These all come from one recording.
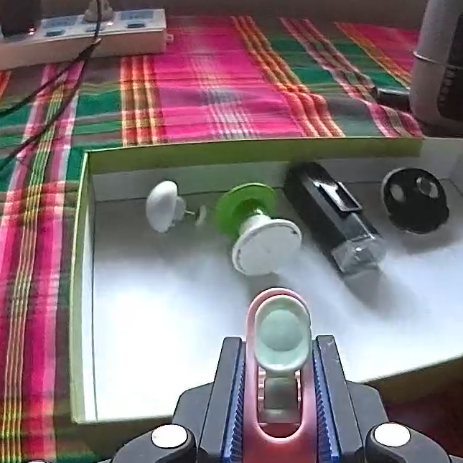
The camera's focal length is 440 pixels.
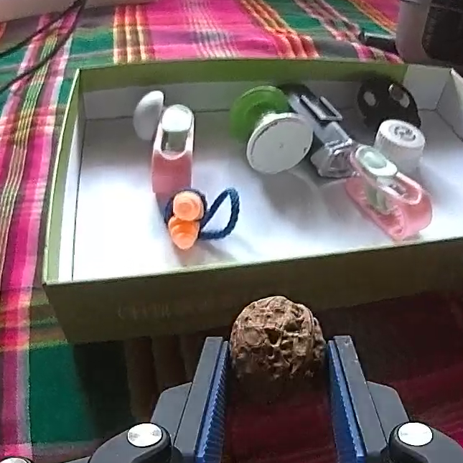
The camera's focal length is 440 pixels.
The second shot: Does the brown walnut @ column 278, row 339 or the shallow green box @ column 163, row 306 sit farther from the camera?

The shallow green box.

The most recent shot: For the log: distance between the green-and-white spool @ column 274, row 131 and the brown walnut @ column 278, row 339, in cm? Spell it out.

Twelve centimetres.

